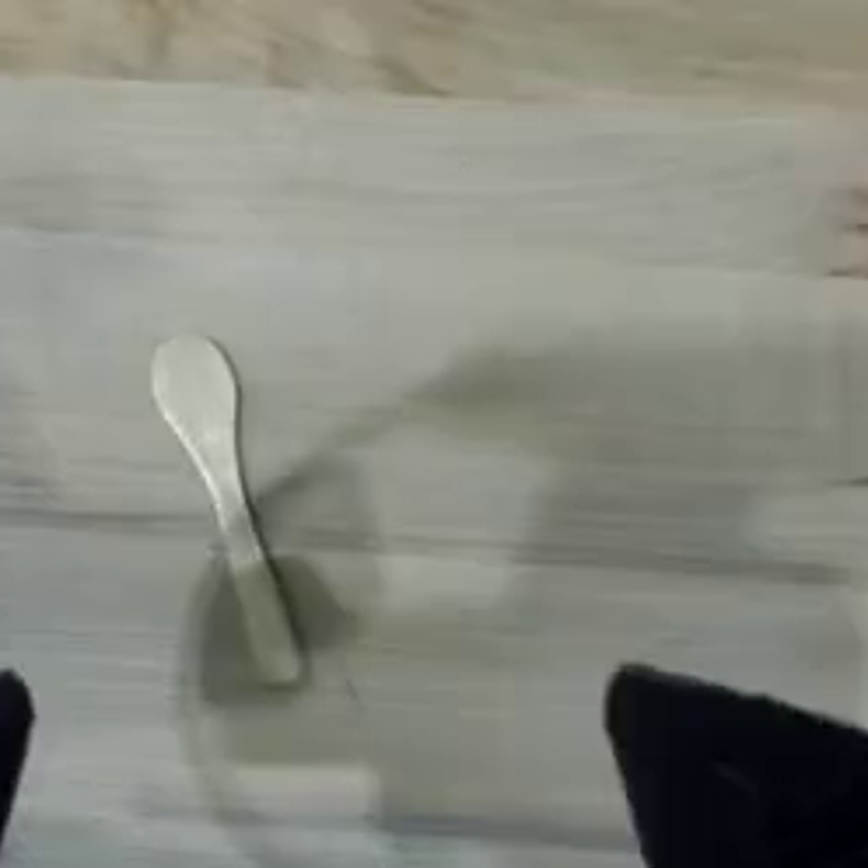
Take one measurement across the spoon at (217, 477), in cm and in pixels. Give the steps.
Actual size ≈ 10.9 cm
Endpoints: (182, 337), (268, 680)
Size in the image = √((268 - 182)² + (680 - 337)²) = 354 px
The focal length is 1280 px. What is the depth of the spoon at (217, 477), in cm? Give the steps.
Depth = focal length × actual size / size in the image = 1280 × 10.9 / 354 = 39.4 cm
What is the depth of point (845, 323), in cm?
38.2
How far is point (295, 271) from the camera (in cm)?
38.8
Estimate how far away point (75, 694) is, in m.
0.407
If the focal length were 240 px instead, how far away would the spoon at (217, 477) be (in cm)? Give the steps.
Depth = focal length × actual size / size in the image = 240 × 10.9 / 354 = 7.4 cm
